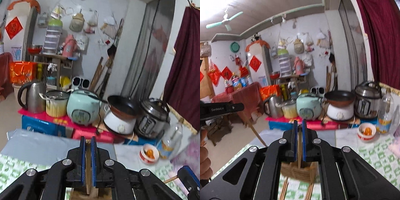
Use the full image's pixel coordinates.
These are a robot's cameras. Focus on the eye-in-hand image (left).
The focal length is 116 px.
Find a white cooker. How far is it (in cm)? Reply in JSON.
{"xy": [119, 124], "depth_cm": 69.7}
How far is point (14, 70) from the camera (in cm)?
139.7
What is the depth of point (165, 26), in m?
1.402
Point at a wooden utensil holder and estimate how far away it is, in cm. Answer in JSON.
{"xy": [90, 198], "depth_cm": 25.6}
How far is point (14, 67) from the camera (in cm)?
138.1
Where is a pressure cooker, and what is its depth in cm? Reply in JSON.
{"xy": [151, 119], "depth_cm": 68.6}
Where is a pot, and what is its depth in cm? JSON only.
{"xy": [57, 103], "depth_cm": 71.8}
